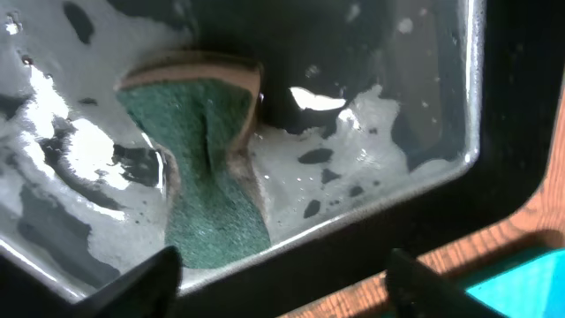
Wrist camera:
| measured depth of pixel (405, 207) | 178 millimeters. |
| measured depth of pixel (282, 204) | 164 millimeters. |
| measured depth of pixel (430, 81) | 144 millimeters. |
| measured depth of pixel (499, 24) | 127 millimeters. |
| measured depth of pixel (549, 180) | 213 millimeters. |
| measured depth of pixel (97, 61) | 109 millimeters. |
